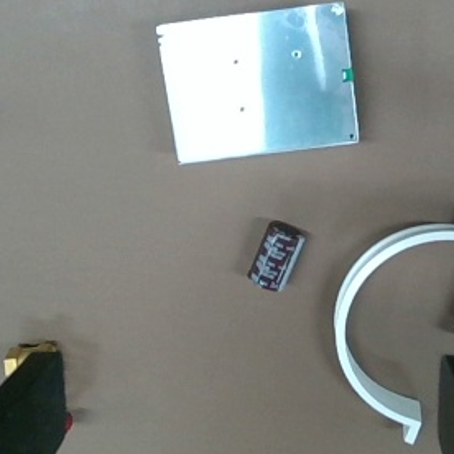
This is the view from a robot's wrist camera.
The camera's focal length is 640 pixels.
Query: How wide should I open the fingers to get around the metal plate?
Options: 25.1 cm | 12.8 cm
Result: 12.8 cm
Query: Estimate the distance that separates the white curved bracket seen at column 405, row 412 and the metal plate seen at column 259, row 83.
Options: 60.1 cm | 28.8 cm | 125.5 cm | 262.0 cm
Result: 28.8 cm
